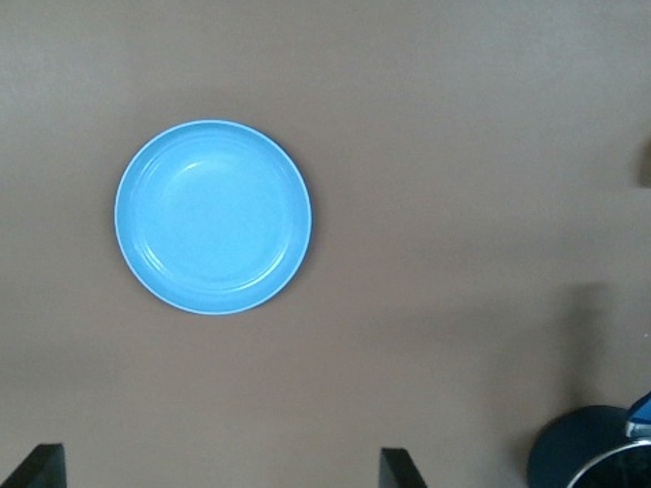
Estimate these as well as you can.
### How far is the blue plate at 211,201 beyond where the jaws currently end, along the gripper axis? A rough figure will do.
40 cm

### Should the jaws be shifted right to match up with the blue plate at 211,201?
no

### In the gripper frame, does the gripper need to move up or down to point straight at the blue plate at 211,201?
up

